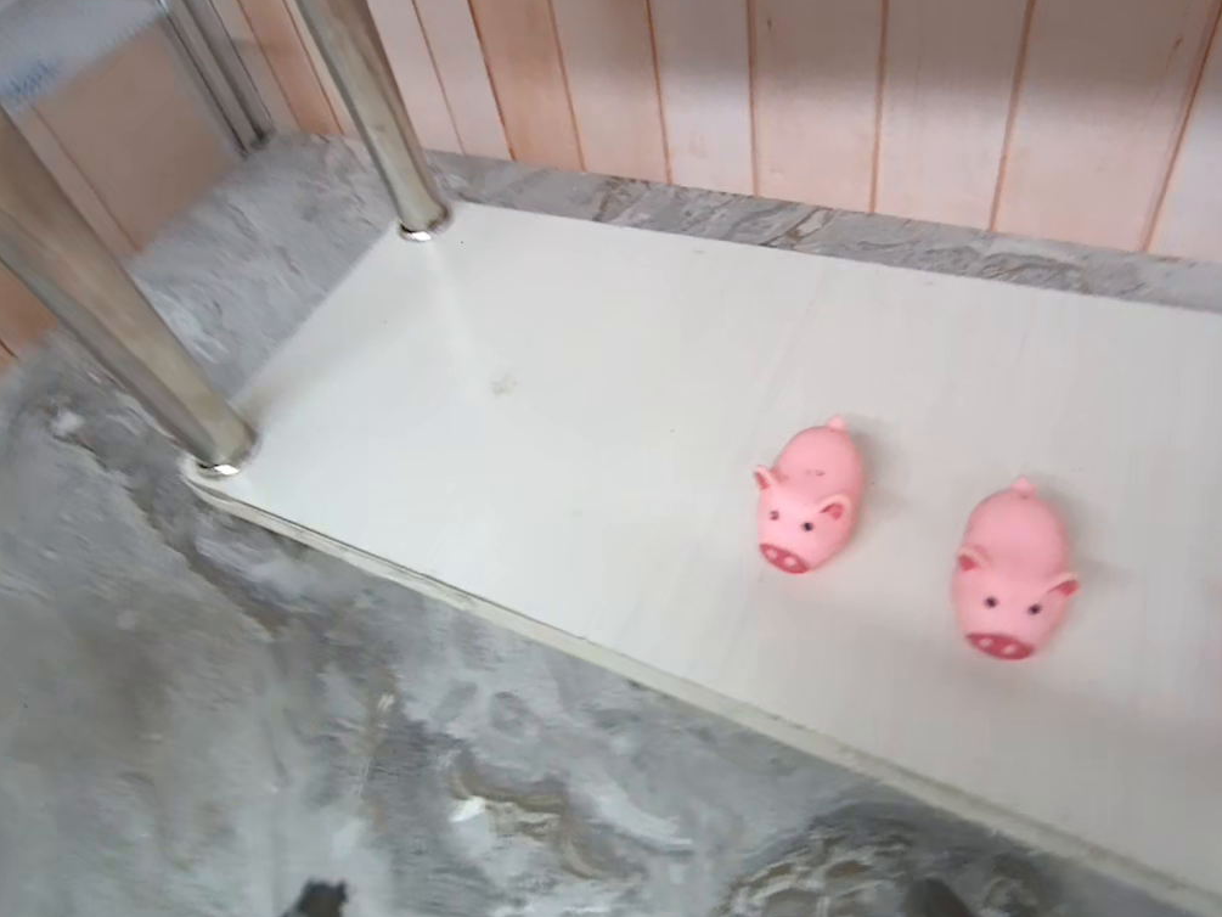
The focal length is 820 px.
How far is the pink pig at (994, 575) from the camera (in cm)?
22.9
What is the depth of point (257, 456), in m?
0.371
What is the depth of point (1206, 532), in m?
0.258
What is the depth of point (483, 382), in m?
0.372
